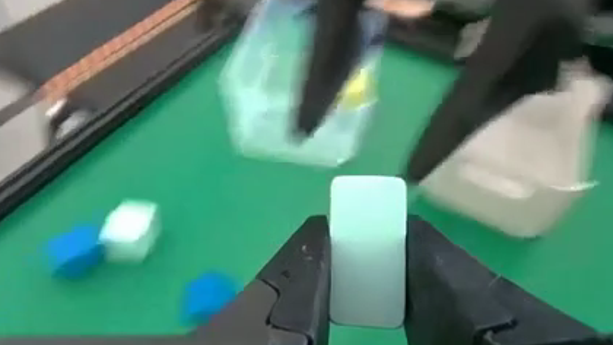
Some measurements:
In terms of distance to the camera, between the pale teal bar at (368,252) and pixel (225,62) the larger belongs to pixel (225,62).
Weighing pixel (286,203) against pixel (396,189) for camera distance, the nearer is pixel (396,189).
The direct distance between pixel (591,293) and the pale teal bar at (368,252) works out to 40.2 centimetres.
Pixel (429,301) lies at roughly 7.7 centimetres from the camera.
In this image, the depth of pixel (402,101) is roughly 56.6 centimetres.
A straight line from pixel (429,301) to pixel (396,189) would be 2.7 centimetres long.
